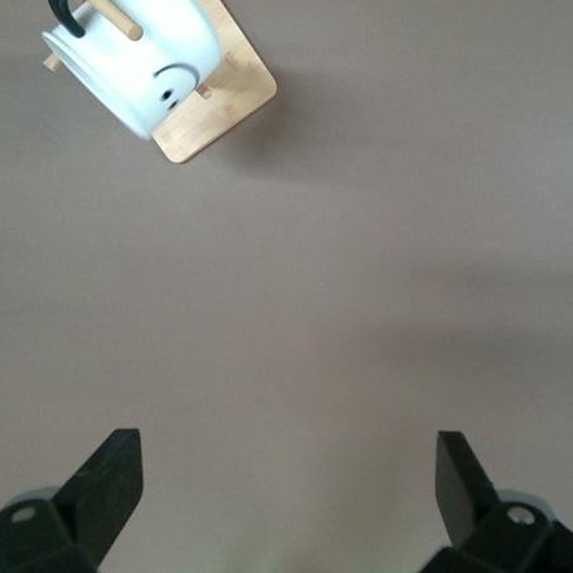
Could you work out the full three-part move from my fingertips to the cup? Left 10.6 cm / up 17.4 cm / forward 18.2 cm.
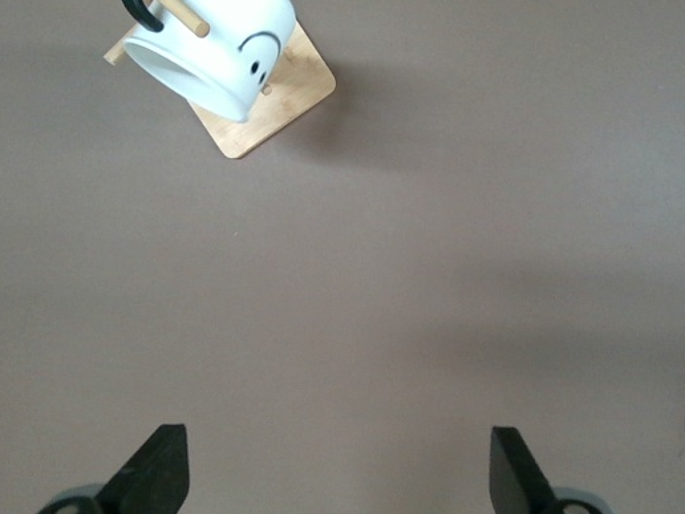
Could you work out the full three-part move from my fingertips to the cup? Left 9.0 cm / up 17.0 cm / forward 18.6 cm.
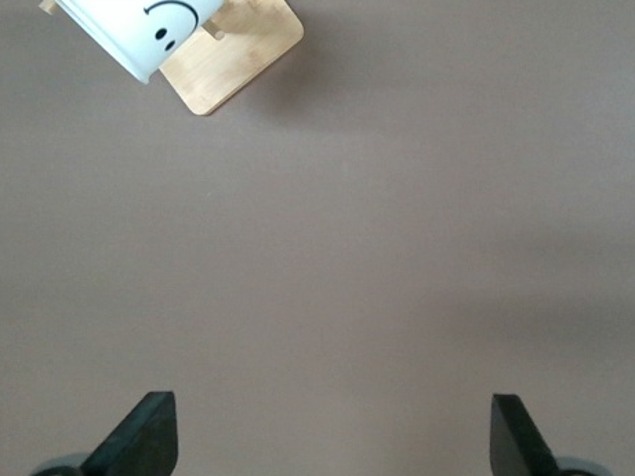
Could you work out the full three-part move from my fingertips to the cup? Left 13.0 cm / up 17.8 cm / forward 18.0 cm.
